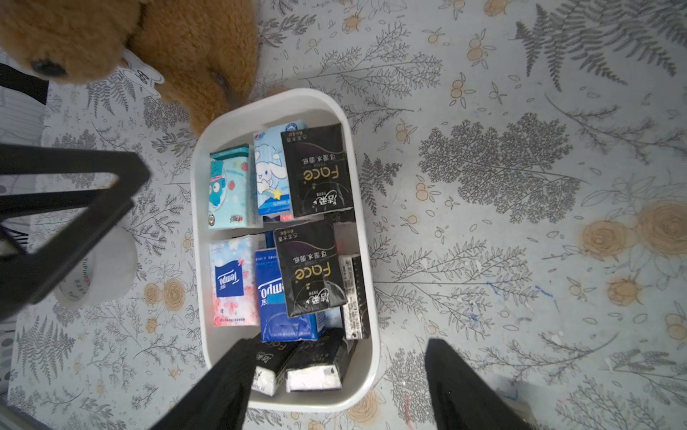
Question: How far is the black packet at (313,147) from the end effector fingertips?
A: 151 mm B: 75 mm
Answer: A

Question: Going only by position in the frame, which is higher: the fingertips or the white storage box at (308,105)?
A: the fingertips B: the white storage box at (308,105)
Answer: B

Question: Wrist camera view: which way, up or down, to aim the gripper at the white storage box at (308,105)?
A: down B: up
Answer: B

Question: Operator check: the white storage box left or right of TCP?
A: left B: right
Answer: A

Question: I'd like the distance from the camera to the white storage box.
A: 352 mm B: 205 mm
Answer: B

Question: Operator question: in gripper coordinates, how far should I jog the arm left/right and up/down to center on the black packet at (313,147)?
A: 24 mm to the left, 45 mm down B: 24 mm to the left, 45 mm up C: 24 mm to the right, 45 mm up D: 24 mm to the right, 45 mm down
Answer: B

